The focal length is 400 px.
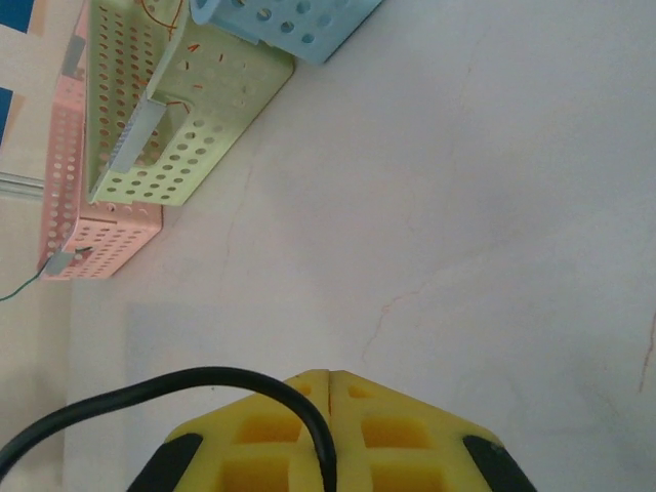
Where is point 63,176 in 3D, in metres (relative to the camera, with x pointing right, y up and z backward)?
(-0.369, 0.097, -0.561)

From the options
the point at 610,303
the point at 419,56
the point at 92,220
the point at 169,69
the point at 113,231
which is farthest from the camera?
the point at 113,231

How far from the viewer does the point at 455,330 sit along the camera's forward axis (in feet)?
0.55

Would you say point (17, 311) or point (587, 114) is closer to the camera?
point (587, 114)

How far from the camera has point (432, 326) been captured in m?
0.18

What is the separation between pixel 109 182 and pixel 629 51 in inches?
13.29

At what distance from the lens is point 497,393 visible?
15.3 cm

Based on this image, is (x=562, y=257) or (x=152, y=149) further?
(x=152, y=149)

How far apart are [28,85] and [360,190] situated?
0.65 metres

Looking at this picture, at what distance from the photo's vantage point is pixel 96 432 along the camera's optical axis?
52.3 centimetres

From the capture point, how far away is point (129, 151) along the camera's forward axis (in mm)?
287

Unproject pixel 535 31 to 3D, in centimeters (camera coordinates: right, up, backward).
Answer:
(8.3, 8.5, -15.8)

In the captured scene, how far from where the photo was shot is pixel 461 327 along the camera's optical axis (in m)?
0.17

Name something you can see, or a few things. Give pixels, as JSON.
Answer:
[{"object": "black cable", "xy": [206, 378]}]

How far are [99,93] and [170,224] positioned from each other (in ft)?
0.48

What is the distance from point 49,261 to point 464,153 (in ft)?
1.50

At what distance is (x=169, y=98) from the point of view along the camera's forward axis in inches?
10.20

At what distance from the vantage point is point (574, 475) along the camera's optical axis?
13.1cm
